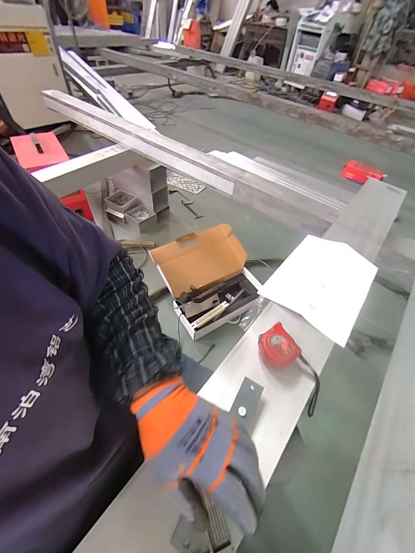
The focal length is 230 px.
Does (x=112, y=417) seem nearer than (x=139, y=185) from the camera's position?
Yes

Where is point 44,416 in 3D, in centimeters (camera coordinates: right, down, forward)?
(-13.6, 11.7, 19.0)

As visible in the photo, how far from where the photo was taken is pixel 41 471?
201 millimetres

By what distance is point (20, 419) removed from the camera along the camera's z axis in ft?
0.556

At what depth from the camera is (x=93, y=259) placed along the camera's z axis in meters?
0.296

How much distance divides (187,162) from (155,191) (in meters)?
0.570

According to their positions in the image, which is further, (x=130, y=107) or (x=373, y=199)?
(x=130, y=107)

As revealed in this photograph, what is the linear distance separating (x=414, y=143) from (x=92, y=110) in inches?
86.14

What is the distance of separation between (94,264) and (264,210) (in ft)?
2.702

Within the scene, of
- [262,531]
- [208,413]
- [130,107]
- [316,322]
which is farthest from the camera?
[130,107]

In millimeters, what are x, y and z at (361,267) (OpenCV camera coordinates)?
(396, -23, 584)

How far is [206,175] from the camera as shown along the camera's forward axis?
1028 mm

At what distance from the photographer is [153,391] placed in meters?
0.267

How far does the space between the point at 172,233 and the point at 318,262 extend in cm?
112.3

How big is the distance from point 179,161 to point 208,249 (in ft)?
1.482

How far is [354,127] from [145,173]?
5.592ft

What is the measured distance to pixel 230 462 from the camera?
0.239 m

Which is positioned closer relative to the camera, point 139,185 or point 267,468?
point 267,468

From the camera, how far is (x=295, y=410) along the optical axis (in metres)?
0.380

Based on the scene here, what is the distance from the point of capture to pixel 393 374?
1.456 ft

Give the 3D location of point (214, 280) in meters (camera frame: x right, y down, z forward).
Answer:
(0.039, 0.020, 1.195)

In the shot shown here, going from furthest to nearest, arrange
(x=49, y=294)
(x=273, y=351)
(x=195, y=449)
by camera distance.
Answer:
1. (x=273, y=351)
2. (x=195, y=449)
3. (x=49, y=294)

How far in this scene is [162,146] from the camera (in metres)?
1.099
